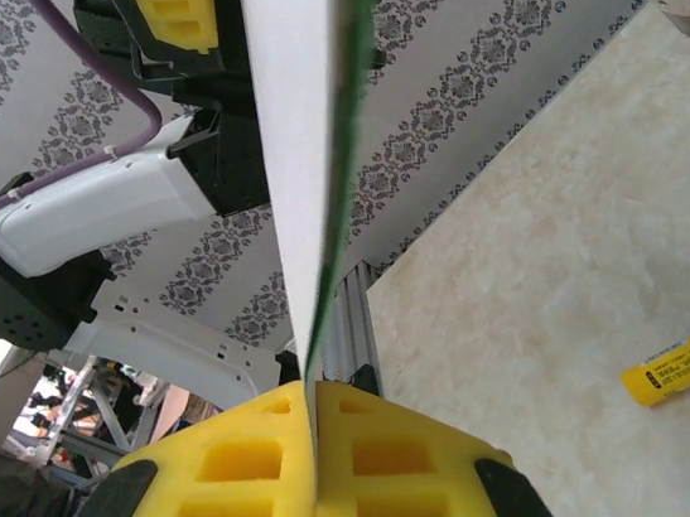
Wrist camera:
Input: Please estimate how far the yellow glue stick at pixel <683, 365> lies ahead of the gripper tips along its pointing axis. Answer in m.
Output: About 0.170 m.
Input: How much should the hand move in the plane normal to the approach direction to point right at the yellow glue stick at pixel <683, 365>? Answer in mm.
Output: 236 mm to the right; 145 mm down.
